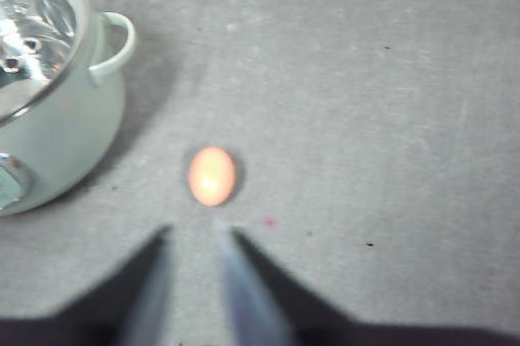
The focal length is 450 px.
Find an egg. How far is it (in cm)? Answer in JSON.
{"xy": [211, 176], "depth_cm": 41.6}
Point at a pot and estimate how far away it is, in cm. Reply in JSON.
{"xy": [46, 136], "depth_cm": 37.7}
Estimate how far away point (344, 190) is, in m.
0.43
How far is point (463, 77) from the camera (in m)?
0.49
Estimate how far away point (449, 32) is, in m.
0.53
